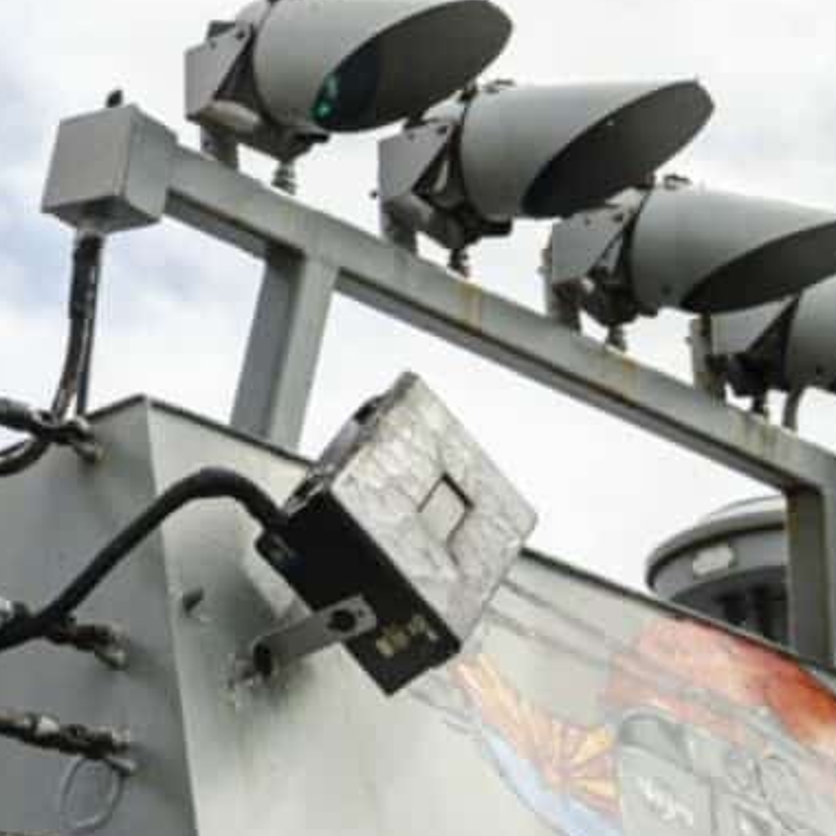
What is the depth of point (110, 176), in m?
5.887
